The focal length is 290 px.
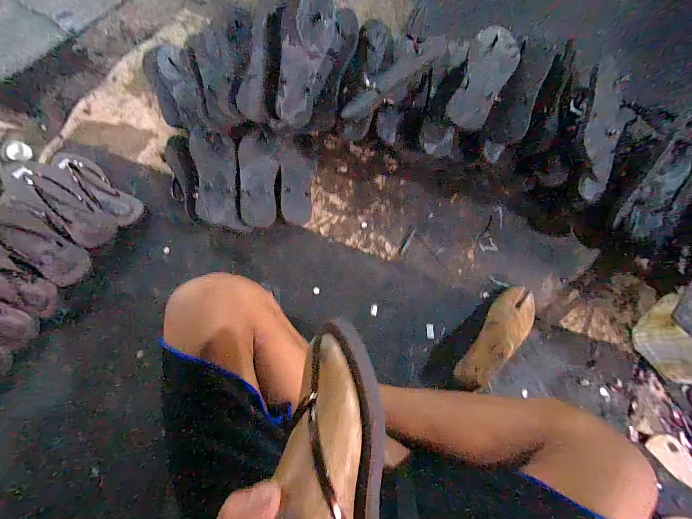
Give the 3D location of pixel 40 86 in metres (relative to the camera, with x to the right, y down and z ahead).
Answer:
(-0.743, -0.421, 0.715)

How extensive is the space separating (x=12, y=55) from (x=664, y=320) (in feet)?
4.845

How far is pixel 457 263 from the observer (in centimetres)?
63.7

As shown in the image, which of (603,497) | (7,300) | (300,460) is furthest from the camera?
(7,300)

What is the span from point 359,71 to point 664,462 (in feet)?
3.023

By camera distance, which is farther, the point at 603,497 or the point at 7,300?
the point at 7,300

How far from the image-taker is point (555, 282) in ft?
1.989

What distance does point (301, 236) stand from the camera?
0.635m

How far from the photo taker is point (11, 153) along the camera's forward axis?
0.689m

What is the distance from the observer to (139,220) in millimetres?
620

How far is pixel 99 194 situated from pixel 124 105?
290 mm

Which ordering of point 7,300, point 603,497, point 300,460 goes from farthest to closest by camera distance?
point 7,300 > point 603,497 > point 300,460

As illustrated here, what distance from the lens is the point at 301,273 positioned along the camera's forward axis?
1.978 feet

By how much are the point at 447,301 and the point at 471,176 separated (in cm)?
28.2

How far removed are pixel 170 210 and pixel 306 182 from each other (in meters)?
0.298

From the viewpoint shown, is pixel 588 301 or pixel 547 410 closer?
pixel 547 410

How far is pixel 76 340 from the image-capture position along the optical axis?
1.792 feet

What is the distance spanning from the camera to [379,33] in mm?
584

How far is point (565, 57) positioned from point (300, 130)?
0.507 meters

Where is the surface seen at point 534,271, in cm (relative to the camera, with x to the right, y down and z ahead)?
(39.3, 2.5, 61.4)

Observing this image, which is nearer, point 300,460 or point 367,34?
point 300,460

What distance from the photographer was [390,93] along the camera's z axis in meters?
0.627

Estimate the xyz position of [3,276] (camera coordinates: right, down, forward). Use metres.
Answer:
(-0.656, 0.033, 0.563)
